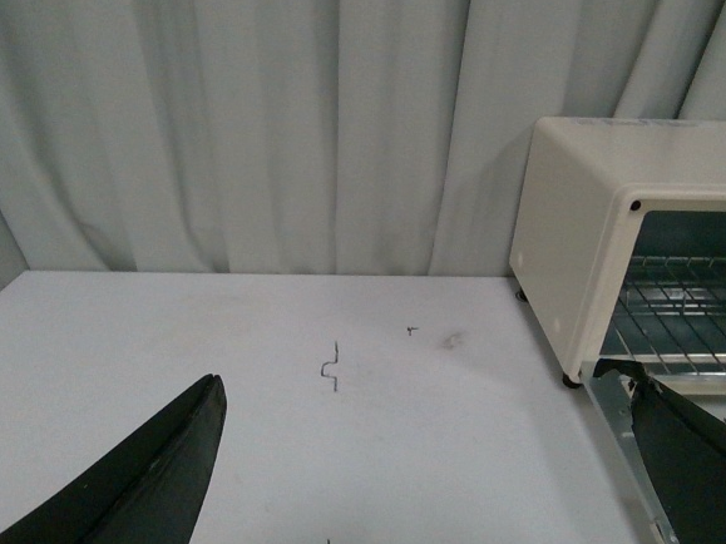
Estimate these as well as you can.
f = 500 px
**Question:** How far off is the spot at (443, 231) from the spot at (538, 362)?
A: 4.3cm
B: 8.5cm
C: 17.1cm
**Answer:** C

**Question:** Estimate the distance between the camera and the oven near (587, 216).
A: 17.8cm
B: 38.6cm
**Answer:** B

**Question:** Depth of the spot at (252, 515) from the viewer?
A: 57.7cm
B: 95.4cm
C: 34.9cm
**Answer:** C

**Question:** Is the spot at (482, 69) farther from the camera than the spot at (443, 231), or is it the other way around?
A: the spot at (443, 231)
B: the spot at (482, 69)
**Answer:** A

**Question:** Distance of the oven near (587, 216) relative to the spot at (672, 350)?
A: 16.5cm
B: 8.4cm
C: 64.4cm
D: 32.6cm
**Answer:** A

